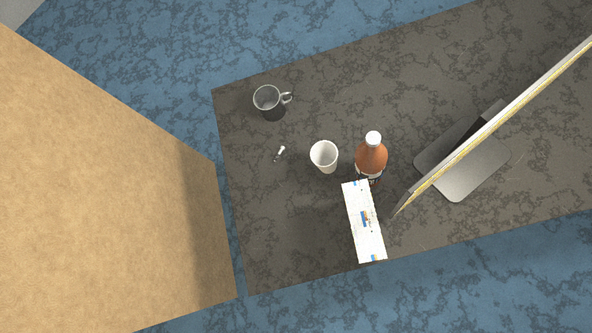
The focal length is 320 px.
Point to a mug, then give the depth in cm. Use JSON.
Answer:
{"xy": [269, 100], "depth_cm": 104.6}

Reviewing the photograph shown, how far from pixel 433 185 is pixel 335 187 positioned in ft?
0.89

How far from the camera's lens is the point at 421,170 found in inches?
34.87

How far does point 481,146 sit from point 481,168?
2.54 inches

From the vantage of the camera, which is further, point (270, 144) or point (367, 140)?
point (270, 144)

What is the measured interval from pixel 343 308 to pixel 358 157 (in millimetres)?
969

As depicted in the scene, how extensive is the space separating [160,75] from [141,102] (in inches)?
8.08

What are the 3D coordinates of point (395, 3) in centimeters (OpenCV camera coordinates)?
(57.2, -93.7, 181.7)

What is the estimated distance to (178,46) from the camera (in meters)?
2.03

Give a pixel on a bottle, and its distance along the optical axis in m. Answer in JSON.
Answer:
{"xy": [370, 159], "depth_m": 0.705}

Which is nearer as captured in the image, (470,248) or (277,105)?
(277,105)

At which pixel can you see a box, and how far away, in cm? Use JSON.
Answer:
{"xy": [363, 221], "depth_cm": 69.1}

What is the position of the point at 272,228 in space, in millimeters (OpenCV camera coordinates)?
(-69, 182, 931)

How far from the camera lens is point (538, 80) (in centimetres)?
48.7

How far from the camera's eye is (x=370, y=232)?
2.237 feet

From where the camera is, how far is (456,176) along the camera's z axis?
863mm

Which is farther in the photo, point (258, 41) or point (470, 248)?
point (258, 41)

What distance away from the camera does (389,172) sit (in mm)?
911

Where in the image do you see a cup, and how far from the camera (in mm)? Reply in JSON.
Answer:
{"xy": [324, 156], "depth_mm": 942}

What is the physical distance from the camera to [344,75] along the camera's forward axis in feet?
3.35

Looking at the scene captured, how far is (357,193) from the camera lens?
71.0cm
